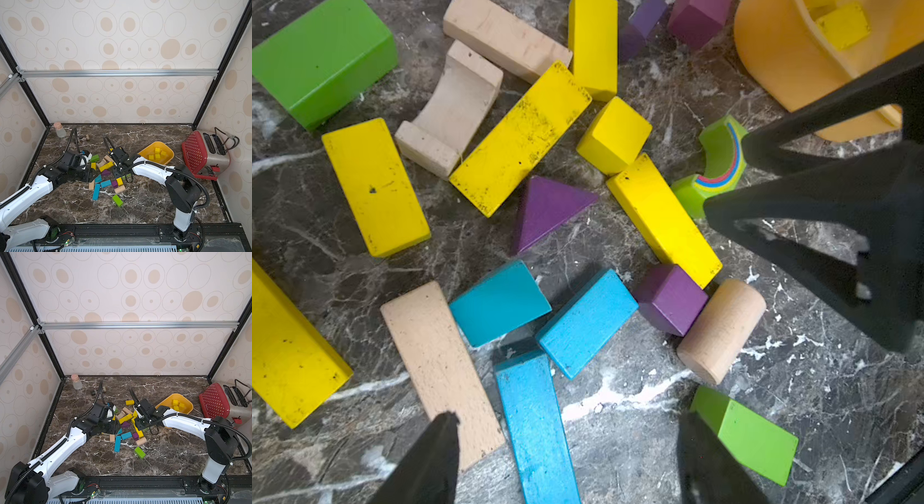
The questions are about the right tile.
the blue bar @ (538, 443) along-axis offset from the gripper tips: 6.6 cm
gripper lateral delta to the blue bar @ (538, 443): left: 1.6 cm
